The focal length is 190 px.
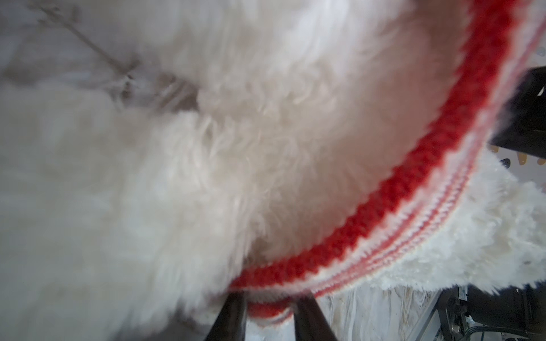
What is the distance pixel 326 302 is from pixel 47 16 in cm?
22.2

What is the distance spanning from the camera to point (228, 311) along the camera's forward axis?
70 mm

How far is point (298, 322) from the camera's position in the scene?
7.1cm

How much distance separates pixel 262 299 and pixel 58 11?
0.146 m

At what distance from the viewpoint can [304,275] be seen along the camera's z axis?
72mm

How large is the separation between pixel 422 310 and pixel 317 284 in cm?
28.8

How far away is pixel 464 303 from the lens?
311 mm

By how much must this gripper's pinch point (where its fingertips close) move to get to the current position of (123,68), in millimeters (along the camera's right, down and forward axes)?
(-70, -101, -1)

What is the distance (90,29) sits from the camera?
89 millimetres

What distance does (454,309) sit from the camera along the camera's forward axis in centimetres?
29.9

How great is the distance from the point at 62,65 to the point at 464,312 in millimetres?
521

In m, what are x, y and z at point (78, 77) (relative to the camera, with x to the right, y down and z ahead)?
(-0.084, -0.042, 0.084)

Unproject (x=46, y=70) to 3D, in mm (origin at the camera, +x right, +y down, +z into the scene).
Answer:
(-92, -42, 79)

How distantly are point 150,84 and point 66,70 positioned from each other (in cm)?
3.3

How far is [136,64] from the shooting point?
9.3 centimetres

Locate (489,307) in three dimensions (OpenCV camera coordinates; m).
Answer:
(0.333, 0.180, 0.290)

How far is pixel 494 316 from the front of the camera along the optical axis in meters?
0.287

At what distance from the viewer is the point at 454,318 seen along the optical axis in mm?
293
